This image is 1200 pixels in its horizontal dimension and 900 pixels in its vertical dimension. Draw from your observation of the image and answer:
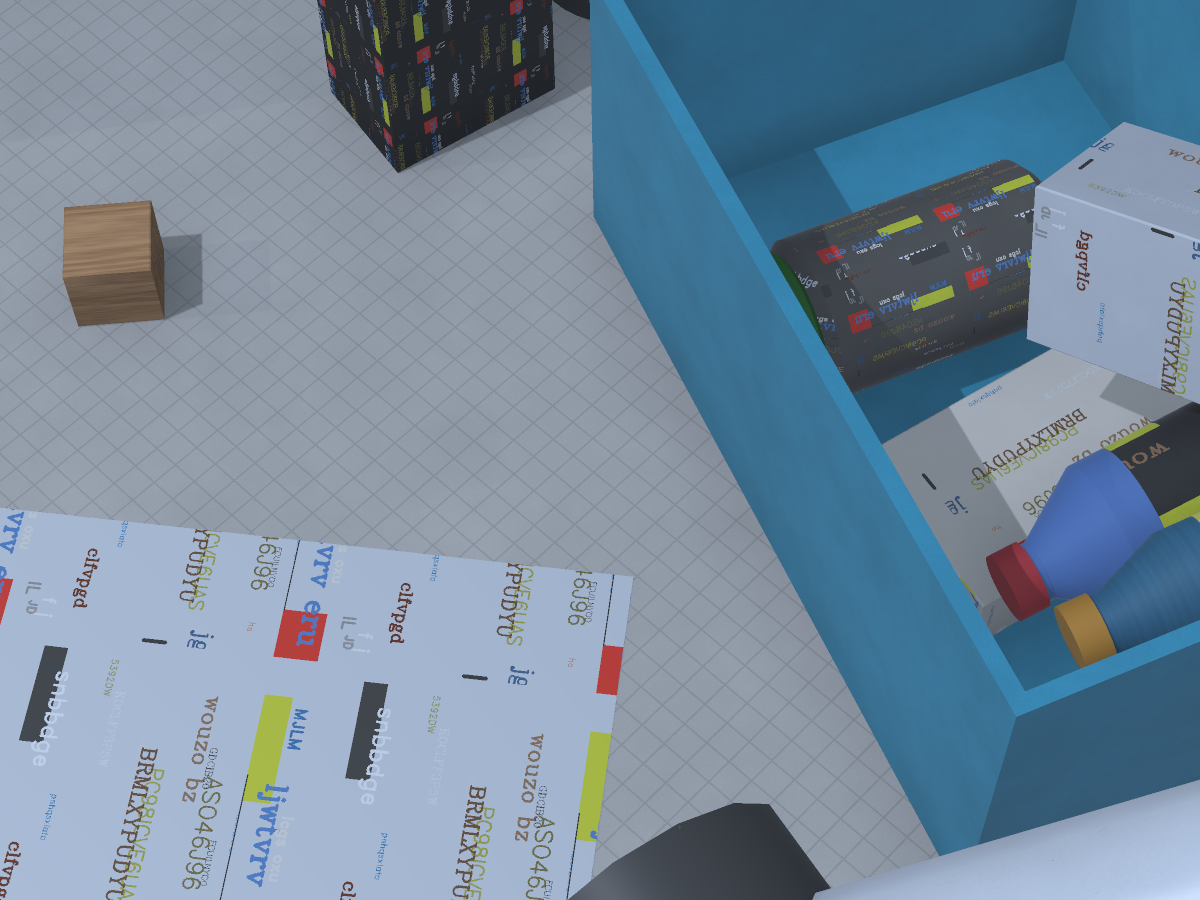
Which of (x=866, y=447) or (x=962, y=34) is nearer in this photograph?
(x=866, y=447)

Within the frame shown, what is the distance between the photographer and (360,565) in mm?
1123

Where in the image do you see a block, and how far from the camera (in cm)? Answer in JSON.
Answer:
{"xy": [113, 263], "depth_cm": 116.2}

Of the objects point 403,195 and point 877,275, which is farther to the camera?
point 403,195

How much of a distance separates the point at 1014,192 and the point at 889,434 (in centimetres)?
12.2

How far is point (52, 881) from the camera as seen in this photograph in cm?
104.6

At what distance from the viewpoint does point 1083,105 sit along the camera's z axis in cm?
125.3

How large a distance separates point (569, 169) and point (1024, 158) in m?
0.221

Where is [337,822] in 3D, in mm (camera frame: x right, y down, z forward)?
(-109, 155, 1059)

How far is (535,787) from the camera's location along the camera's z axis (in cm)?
106.6

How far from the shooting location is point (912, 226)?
1.120m

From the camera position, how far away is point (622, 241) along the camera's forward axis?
1.187 metres

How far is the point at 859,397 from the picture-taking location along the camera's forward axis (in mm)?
1164

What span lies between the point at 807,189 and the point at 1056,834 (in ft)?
2.132

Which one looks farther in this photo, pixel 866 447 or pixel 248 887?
pixel 248 887

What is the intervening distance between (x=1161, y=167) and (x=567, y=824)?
0.362 metres

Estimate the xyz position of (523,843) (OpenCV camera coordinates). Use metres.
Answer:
(-0.032, 0.163, 1.053)

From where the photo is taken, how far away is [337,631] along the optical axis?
1.106 meters
